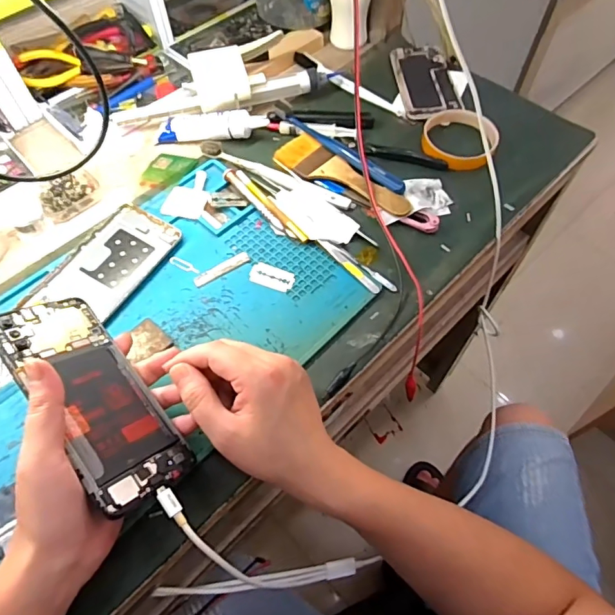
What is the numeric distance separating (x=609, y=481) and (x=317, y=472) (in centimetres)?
104.4

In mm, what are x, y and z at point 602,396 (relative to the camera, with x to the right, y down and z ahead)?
(742, 223, 1189)

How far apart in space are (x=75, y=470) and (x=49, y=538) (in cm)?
3.8

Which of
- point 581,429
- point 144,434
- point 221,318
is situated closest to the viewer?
point 144,434

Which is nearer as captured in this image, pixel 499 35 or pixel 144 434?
pixel 144 434

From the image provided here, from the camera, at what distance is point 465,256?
0.458 metres

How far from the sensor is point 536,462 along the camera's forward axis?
0.596 metres

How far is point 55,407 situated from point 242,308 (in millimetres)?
184

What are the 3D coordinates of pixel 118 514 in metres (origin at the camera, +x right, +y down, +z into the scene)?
(-0.113, 0.124, 0.284)

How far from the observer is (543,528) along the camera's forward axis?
21.97 inches

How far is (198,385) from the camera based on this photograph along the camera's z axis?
32.4 cm

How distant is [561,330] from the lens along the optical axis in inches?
48.77

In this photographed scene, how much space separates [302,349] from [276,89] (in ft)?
1.097

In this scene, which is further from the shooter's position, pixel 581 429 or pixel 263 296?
pixel 581 429

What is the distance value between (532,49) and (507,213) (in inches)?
32.93

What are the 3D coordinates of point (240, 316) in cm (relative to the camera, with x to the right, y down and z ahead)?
(-6.1, 0.8, 42.7)

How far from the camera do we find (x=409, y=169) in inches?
20.60

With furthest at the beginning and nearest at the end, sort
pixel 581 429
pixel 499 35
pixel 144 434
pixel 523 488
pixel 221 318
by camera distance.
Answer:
pixel 581 429 > pixel 499 35 > pixel 523 488 > pixel 221 318 > pixel 144 434

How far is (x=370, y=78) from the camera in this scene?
0.612 metres

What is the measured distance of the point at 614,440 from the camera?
1107 millimetres

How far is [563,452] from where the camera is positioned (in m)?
0.594

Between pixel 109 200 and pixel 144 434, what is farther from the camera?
pixel 109 200

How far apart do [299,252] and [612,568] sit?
105.6 cm
